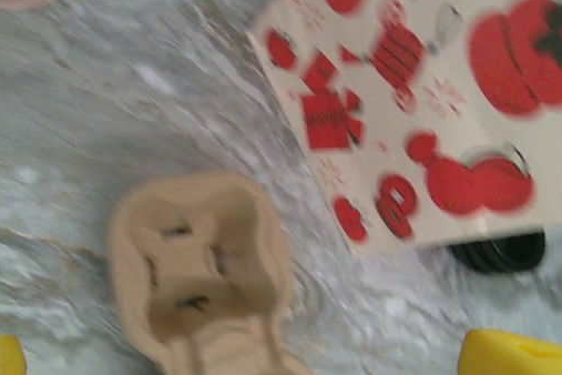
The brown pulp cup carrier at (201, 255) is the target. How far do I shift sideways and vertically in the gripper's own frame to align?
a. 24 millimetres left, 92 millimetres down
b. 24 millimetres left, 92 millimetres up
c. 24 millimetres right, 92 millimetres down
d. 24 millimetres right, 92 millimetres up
a
